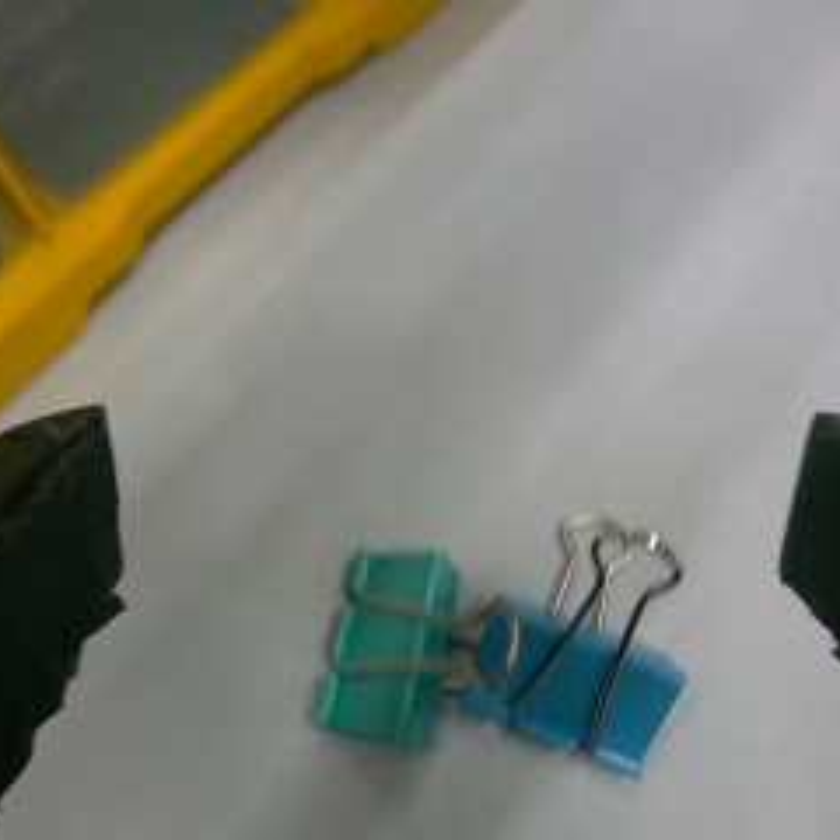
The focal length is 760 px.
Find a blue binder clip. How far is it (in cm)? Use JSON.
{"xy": [589, 691], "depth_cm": 16.3}
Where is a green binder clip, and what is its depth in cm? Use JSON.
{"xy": [393, 673], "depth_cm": 16.6}
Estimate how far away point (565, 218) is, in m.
0.230
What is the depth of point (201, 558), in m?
0.193
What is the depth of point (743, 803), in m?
0.165
